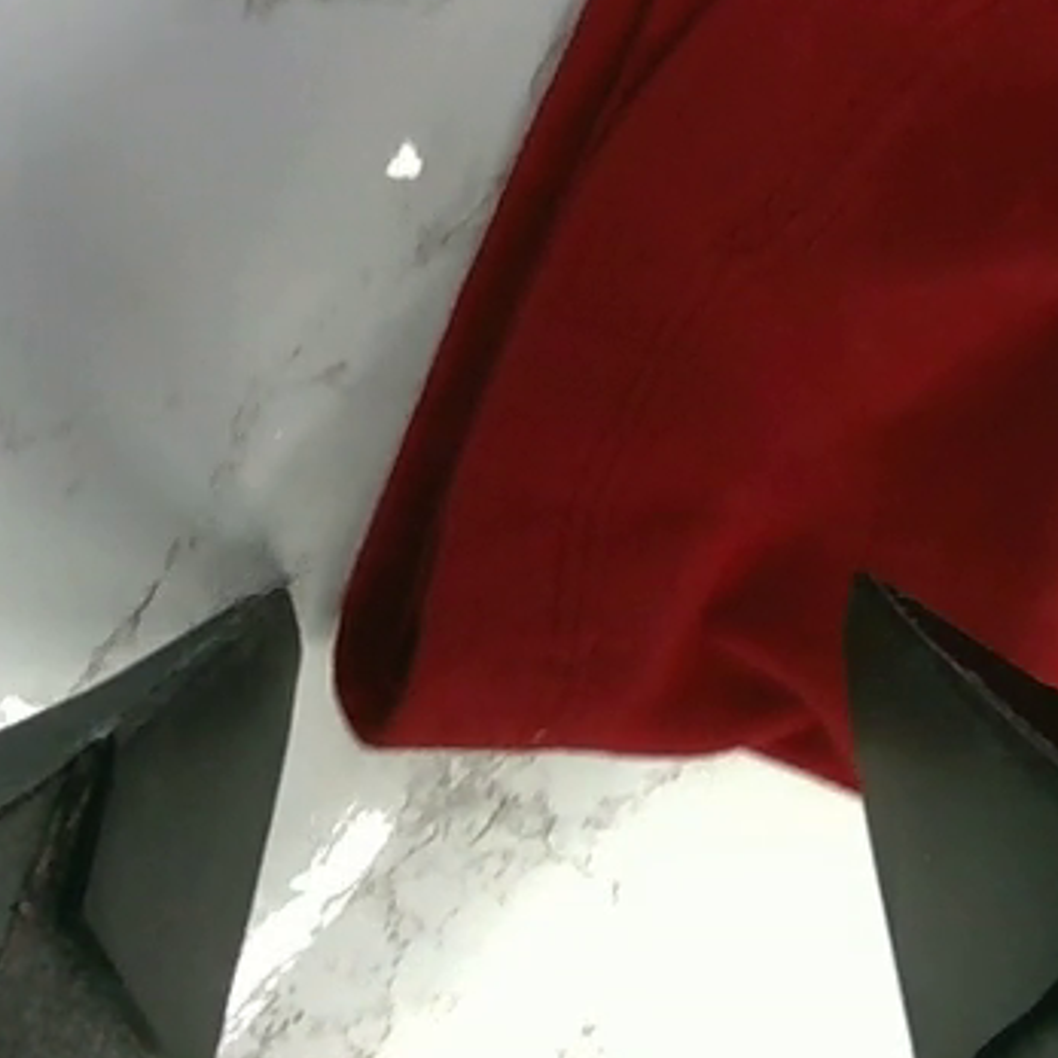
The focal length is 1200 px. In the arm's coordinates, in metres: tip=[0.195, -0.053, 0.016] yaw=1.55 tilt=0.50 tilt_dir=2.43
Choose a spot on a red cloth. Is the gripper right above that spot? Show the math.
Red cloth: pixel (1013, 227)
Spot straight below the gripper: (546, 597)
Error right in the image ≈ 0.058 m
Error up in the image ≈ 0.044 m
Image right, in the arm's axes = (cos(yaw), sin(yaw)) = (cos(1.55), sin(1.55)) = (0.021, 1.000)
Image up, in the arm's axes = (-sin(yaw), cos(yaw)) = (-1.000, 0.021)
Move = error right × image right + error up × image up = 0.058 × (0.021, 1.000) + 0.044 × (-1.000, 0.021) = (-0.043, 0.059) m
Target = tip + move = (0.195, -0.053) + (-0.043, 0.059) = (0.152, 0.006) m
Length of the move = √((-0.043)² + 0.059²) = 0.073 m
Lined up (within 0.02 m)? 0.073 ≥ 0.02, so no
